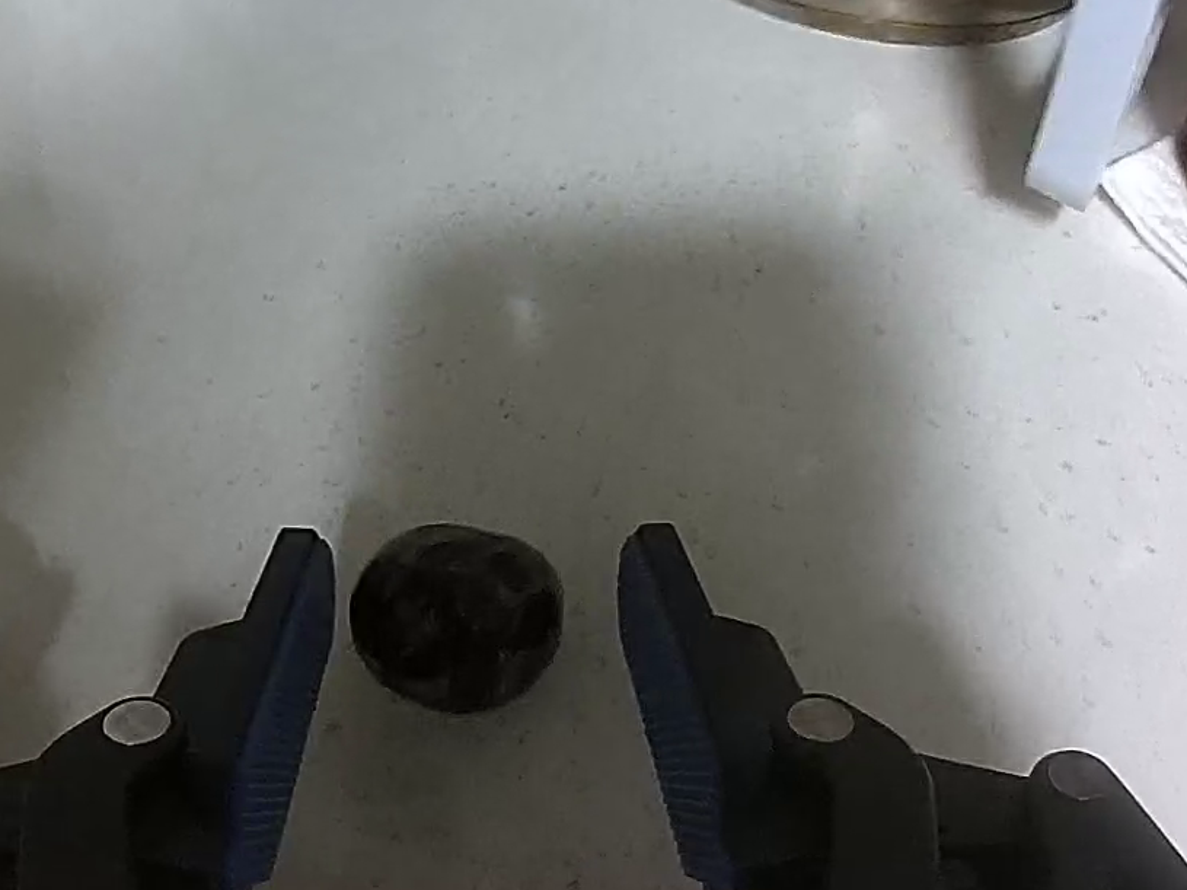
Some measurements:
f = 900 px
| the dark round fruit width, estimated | 3 cm |
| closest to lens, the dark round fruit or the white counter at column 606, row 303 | The dark round fruit |
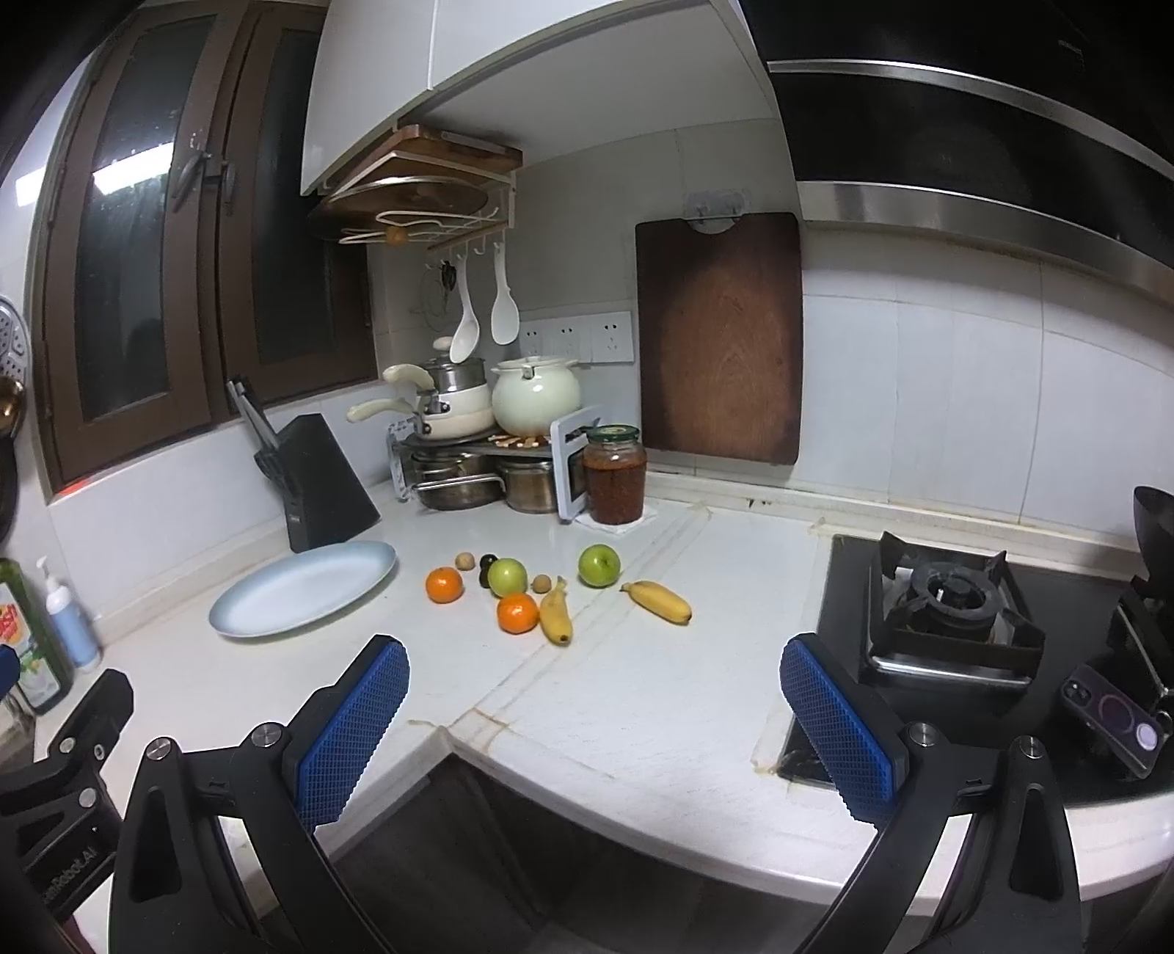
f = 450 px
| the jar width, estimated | 9 cm |
